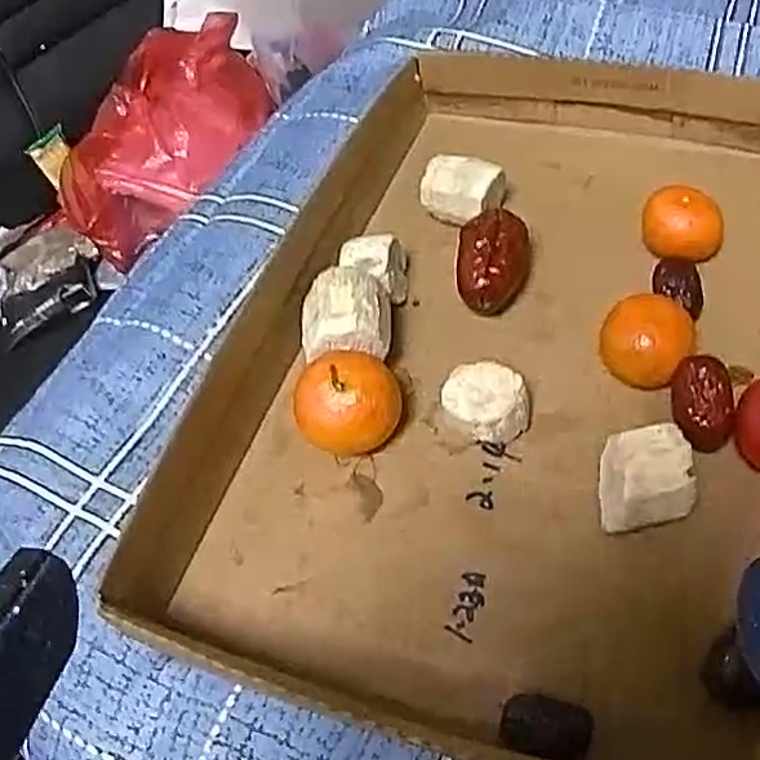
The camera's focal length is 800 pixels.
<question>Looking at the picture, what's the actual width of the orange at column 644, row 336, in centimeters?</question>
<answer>3.0 cm</answer>
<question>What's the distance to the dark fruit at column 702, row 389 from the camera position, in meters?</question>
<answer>0.247 m</answer>
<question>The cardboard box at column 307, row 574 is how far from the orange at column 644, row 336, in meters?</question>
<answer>0.138 m</answer>
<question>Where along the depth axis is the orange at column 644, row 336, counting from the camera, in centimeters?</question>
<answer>26.2 cm</answer>
